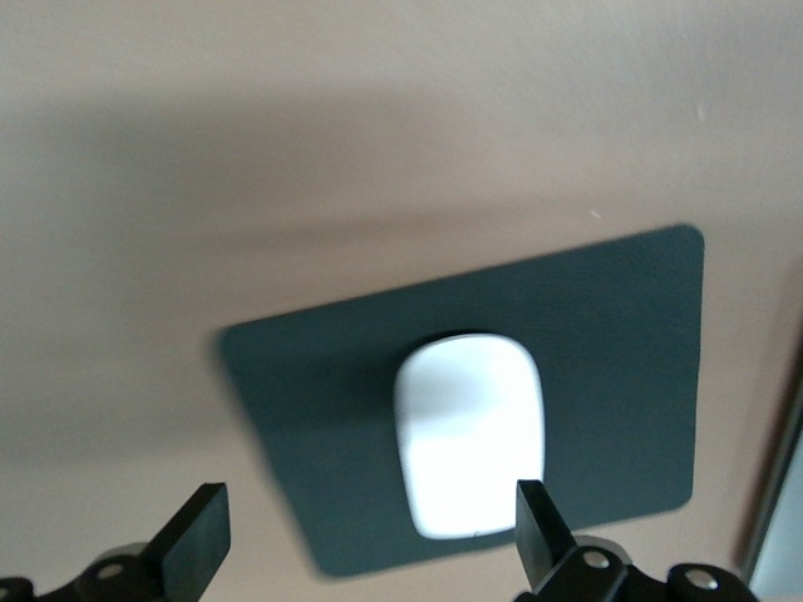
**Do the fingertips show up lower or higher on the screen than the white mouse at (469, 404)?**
Lower.

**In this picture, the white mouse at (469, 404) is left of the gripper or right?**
Right.

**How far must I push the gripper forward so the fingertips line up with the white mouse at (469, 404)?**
53mm.

